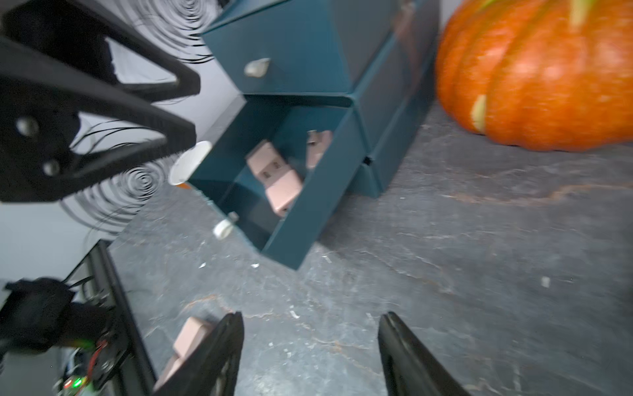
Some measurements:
From the viewpoint of this photo, the drawer located at column 278, row 118 is 357 mm away.
Measured along the approach axis, the fingertips are short of the orange pumpkin by 144 mm.
Pointing the fingers straight at the drawer located at column 278, row 118 calls for a shift of 55 mm left and 33 mm up.
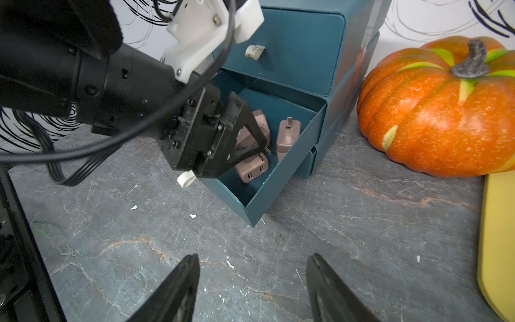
From the viewpoint of this photo, the orange pumpkin is 224 mm away.
Pointing the fingers straight at the orange pumpkin calls for a shift of 230 mm right and 49 mm up.
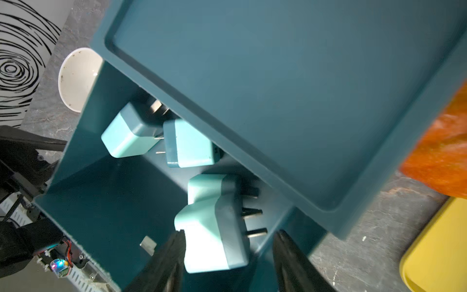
From the viewpoint of this photo, the teal plug located at column 129, row 137 is 138 mm away.
Pointing the fingers straight at the teal plug located at column 129, row 137 calls for a shift of 86 mm left and 31 mm up.
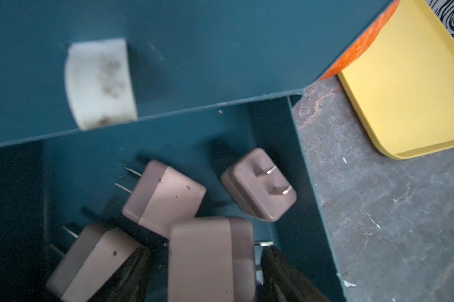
From the viewpoint of this photo, the smooth yellow tray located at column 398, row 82 is 304 mm away.
Pointing the fingers straight at the smooth yellow tray calls for a shift of 340 mm right and 59 mm up.
